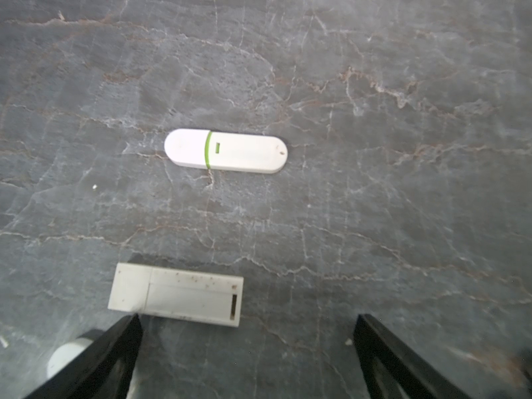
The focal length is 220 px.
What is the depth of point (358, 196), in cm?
11.1
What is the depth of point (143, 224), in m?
0.11
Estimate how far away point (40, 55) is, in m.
0.13
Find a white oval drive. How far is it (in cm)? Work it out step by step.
Position in the image: (200, 148)
Opposite edges: (164, 146), (287, 155)
Size in pixels = sqrt((287 - 164)^2 + (155 - 146)^2) = 123 px
Physical size ≈ 6.0 cm
Distance = focal length * physical size / size in pixels = 220 * 6.0 / 123 = 10.7 cm
